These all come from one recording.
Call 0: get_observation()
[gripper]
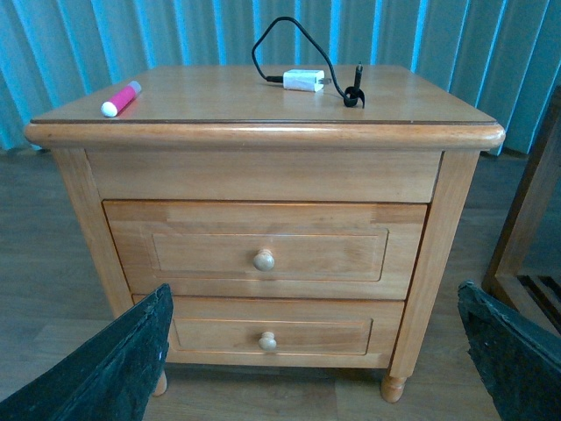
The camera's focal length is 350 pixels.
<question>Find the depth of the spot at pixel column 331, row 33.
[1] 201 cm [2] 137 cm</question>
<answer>2</answer>
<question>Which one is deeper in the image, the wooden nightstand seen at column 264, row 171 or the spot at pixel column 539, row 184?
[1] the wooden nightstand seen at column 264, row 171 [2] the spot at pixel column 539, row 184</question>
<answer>2</answer>
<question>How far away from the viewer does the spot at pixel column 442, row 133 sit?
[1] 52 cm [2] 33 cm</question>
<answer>2</answer>
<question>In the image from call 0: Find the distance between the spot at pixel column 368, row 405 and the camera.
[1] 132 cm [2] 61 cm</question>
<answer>2</answer>
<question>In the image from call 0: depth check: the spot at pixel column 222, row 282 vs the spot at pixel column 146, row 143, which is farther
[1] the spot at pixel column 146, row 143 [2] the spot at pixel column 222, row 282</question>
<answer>2</answer>
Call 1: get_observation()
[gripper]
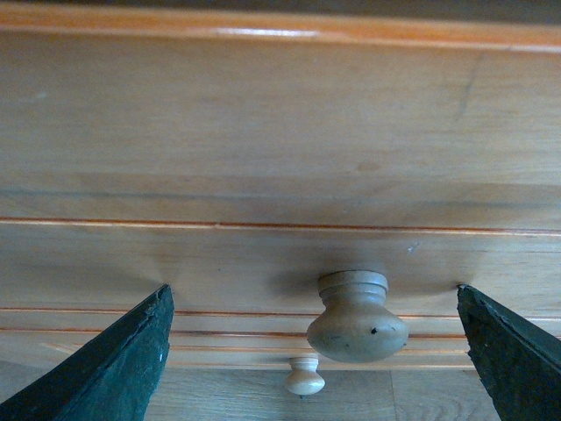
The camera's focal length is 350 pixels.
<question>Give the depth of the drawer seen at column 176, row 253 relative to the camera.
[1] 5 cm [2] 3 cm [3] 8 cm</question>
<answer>3</answer>
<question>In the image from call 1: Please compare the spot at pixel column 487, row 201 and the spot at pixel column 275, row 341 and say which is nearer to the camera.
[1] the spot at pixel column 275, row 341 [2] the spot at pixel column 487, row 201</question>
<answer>2</answer>
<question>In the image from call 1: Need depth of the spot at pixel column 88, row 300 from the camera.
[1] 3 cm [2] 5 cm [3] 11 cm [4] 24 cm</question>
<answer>3</answer>
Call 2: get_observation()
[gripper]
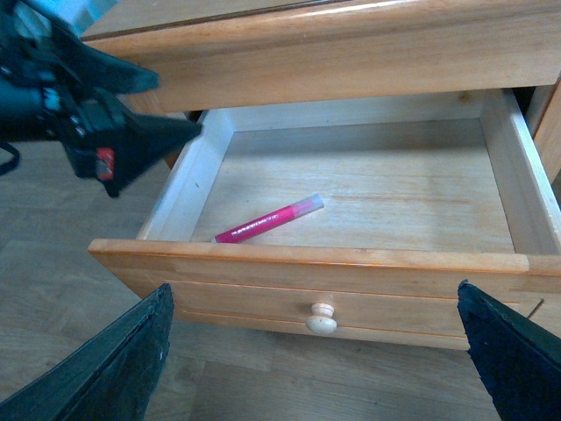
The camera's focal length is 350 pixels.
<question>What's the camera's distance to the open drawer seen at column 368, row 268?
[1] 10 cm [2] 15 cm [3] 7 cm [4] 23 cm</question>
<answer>4</answer>
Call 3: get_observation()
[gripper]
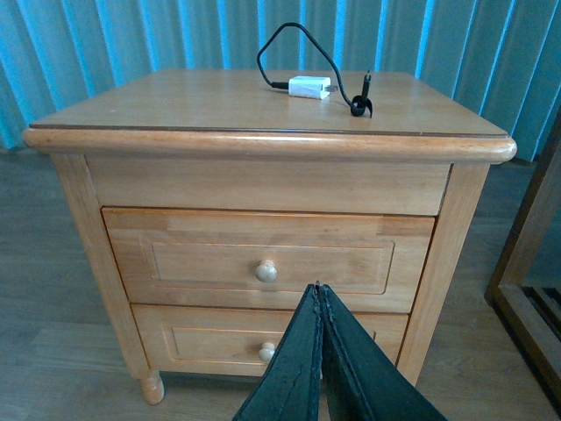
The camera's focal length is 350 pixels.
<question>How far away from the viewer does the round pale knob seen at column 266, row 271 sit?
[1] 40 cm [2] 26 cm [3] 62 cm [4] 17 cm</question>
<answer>1</answer>
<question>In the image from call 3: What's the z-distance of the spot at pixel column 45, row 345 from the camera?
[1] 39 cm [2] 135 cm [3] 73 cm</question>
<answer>3</answer>
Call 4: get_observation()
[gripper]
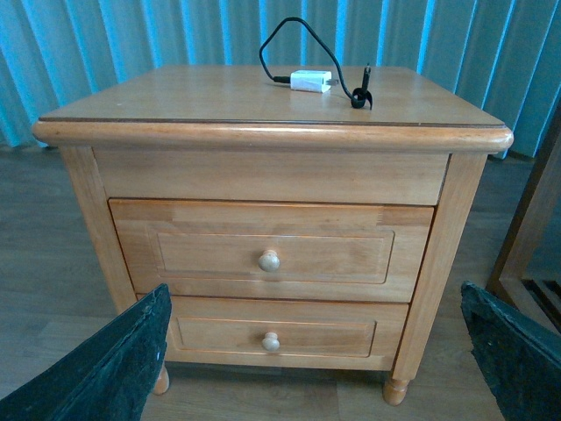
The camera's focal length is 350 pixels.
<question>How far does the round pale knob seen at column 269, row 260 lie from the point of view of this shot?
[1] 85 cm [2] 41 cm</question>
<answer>2</answer>
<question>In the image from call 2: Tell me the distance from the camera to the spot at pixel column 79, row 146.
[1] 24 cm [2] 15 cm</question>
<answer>1</answer>
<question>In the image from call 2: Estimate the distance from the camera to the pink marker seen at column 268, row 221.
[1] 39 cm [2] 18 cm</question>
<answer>1</answer>
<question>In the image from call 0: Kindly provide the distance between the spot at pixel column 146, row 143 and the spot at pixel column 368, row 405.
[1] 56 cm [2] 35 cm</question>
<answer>1</answer>
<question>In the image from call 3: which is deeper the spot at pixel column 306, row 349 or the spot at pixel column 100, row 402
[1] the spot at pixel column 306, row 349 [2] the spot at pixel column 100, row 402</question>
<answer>2</answer>
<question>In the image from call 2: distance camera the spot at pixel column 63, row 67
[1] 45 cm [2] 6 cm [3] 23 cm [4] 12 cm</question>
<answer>3</answer>
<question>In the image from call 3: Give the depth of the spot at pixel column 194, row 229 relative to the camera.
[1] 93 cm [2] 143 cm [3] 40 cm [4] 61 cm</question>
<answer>3</answer>
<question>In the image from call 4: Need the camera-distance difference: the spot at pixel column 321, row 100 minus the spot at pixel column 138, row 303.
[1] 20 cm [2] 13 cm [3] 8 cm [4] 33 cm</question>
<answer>4</answer>
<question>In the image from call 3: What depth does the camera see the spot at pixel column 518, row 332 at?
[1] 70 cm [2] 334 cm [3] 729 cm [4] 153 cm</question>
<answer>1</answer>
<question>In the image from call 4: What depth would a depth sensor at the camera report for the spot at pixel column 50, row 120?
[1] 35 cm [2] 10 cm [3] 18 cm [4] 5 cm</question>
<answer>1</answer>
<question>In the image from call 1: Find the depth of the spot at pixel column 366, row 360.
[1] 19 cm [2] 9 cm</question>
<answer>2</answer>
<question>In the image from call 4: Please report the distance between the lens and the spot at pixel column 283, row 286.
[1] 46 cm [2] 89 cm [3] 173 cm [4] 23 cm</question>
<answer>1</answer>
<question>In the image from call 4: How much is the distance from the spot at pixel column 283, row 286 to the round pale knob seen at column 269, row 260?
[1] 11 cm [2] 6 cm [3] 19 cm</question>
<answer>2</answer>
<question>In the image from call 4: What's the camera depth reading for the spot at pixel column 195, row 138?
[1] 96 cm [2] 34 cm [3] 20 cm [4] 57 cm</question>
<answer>2</answer>
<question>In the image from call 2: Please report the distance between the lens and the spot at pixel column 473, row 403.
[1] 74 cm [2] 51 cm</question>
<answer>2</answer>
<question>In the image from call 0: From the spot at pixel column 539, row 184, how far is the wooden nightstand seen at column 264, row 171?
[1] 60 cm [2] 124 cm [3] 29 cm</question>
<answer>1</answer>
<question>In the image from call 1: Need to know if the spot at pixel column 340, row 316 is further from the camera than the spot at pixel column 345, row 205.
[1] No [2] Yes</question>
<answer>2</answer>
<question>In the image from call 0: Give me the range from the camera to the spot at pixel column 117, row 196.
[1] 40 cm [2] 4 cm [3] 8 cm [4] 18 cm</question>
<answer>1</answer>
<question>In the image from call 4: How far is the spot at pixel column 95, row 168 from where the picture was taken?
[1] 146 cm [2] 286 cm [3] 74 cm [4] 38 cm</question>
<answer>4</answer>
